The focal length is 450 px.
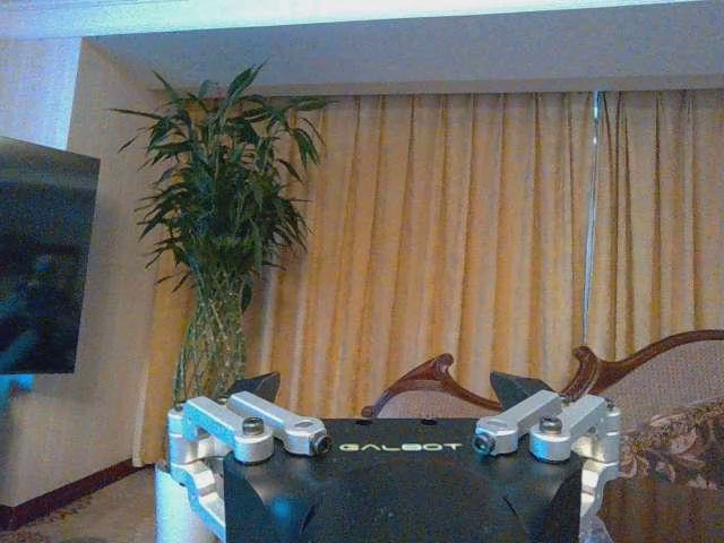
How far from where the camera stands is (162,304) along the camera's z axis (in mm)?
2729

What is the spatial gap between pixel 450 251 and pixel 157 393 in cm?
193.9

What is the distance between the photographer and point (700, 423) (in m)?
1.481

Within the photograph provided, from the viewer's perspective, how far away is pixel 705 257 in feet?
7.435

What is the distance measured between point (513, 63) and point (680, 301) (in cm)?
147.0

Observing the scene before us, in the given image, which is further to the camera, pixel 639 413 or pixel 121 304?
pixel 121 304

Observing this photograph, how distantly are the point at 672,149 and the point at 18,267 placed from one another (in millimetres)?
3145

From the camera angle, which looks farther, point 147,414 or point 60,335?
point 147,414

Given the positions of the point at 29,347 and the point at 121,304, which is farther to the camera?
the point at 121,304

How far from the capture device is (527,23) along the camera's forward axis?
181.2cm

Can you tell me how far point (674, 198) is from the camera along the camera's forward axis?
2.320 m

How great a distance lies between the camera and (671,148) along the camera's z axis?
7.721 ft

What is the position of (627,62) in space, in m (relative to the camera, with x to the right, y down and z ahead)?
(1.228, -1.005, 2.067)

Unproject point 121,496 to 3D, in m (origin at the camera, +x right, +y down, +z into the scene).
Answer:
(-1.270, 1.143, 2.300)

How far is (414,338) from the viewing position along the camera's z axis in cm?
245.7

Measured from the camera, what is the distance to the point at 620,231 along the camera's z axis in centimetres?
233.3

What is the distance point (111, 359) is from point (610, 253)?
274.8 cm

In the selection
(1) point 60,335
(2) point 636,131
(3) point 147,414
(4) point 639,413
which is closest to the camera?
(4) point 639,413

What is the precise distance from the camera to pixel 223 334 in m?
1.939

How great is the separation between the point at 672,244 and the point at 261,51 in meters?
2.307

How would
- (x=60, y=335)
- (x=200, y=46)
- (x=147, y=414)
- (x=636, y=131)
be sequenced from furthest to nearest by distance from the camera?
(x=147, y=414)
(x=636, y=131)
(x=200, y=46)
(x=60, y=335)

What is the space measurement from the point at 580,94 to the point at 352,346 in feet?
6.192

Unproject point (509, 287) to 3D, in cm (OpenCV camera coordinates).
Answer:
(77.9, 5.7, 239.5)
